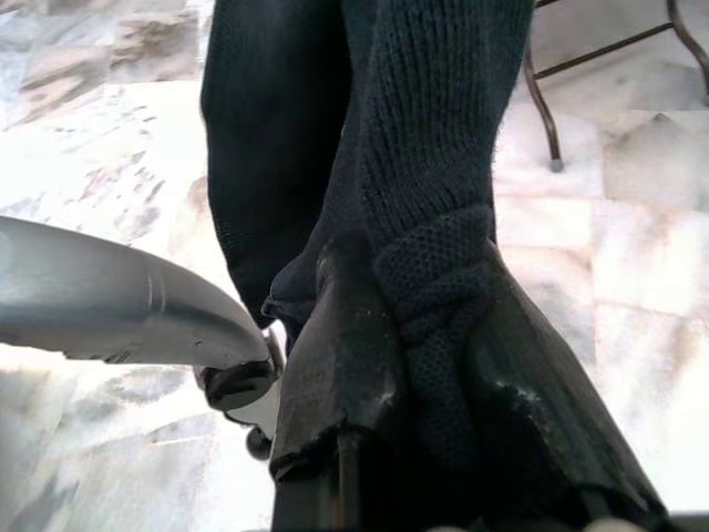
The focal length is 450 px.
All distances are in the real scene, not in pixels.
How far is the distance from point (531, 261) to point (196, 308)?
0.767 metres

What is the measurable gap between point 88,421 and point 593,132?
1.322 meters

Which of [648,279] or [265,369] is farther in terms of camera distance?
[648,279]

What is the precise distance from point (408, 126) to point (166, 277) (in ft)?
1.146

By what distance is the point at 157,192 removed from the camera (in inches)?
46.56

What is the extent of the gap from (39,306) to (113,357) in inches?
3.35

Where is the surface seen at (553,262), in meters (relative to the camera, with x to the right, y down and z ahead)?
(0.421, 0.004, 0.945)

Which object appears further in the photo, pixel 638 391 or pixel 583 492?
pixel 638 391

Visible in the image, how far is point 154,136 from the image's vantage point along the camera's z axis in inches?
50.95

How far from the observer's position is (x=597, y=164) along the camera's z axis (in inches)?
41.50

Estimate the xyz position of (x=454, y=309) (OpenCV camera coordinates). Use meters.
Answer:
(0.014, 0.007, 0.061)

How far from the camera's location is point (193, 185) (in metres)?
1.179

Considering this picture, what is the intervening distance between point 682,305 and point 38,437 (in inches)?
51.61

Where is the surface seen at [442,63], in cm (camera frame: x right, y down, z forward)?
(1.2, -2.6, 5.9)

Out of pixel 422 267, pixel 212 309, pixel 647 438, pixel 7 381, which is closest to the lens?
pixel 422 267

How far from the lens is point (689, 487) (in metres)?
0.716

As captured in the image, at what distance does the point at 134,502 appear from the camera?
81.0cm

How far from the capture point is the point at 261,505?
30.44 inches

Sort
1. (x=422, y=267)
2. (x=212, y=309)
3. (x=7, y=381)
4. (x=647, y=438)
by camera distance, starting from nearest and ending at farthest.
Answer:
(x=422, y=267)
(x=212, y=309)
(x=647, y=438)
(x=7, y=381)

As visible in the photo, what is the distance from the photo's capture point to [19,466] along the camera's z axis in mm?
872

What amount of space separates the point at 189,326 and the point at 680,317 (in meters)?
0.905

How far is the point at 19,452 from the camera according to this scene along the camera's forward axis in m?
0.883
